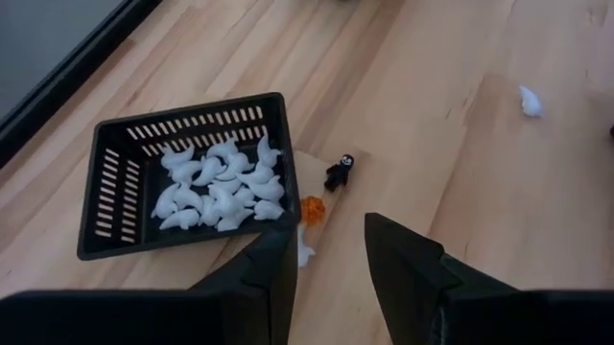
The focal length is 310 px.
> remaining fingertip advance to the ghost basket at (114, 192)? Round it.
about 13 cm
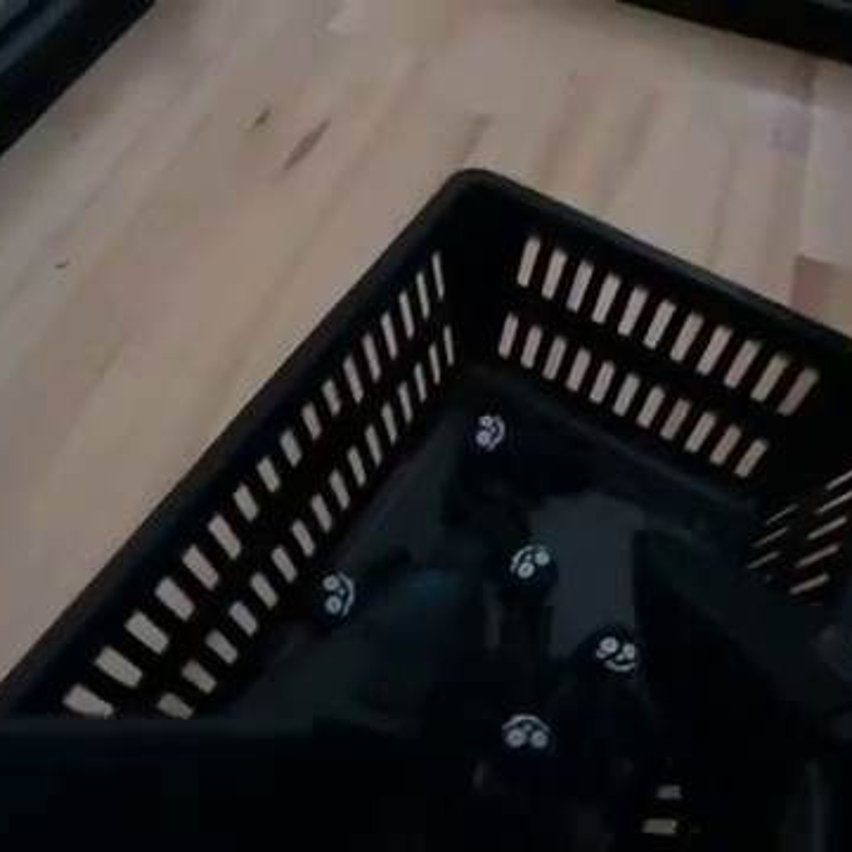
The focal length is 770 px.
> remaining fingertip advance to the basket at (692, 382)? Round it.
about 8 cm
